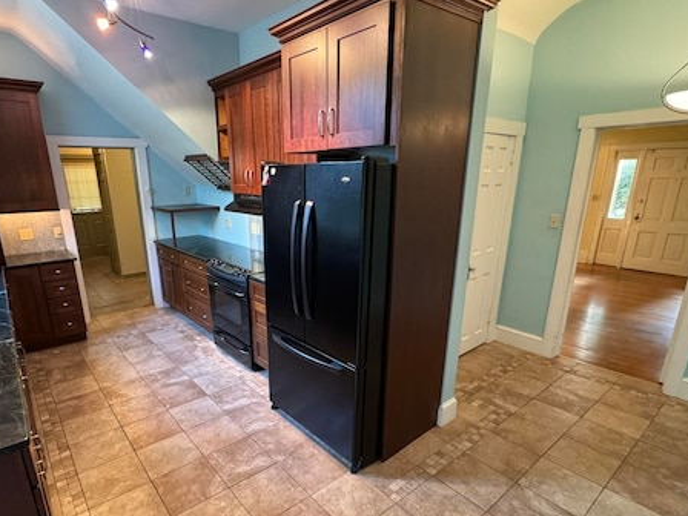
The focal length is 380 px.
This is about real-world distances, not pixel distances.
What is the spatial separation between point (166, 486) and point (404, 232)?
1987 mm

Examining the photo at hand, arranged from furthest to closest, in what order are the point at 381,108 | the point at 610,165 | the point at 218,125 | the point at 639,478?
1. the point at 610,165
2. the point at 218,125
3. the point at 639,478
4. the point at 381,108

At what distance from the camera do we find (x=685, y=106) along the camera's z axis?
2.70m

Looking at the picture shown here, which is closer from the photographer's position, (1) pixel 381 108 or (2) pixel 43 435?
(1) pixel 381 108

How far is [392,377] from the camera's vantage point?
7.36ft

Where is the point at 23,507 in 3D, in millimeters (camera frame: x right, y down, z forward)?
(-1064, 827, 1085)

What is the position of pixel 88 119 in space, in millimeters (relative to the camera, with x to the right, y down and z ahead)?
(-2851, -1519, 4117)

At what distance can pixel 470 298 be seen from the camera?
3782mm

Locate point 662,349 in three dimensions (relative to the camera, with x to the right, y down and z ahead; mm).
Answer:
(3174, 958, 4143)

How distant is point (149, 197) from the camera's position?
4.65m

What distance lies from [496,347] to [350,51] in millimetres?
3170

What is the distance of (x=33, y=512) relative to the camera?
111 cm

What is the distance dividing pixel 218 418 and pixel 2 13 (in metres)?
3.91

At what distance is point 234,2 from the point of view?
129 inches

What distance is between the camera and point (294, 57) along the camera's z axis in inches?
95.3

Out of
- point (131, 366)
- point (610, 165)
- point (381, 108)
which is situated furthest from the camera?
point (610, 165)

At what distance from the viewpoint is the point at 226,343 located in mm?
3596

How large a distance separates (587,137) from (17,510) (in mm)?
4285

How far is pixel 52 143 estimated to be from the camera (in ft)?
12.7

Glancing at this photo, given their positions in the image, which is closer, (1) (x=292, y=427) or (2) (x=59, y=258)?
(1) (x=292, y=427)

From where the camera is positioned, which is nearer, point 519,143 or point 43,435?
point 43,435

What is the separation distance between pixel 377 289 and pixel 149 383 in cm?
231

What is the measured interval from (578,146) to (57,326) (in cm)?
518
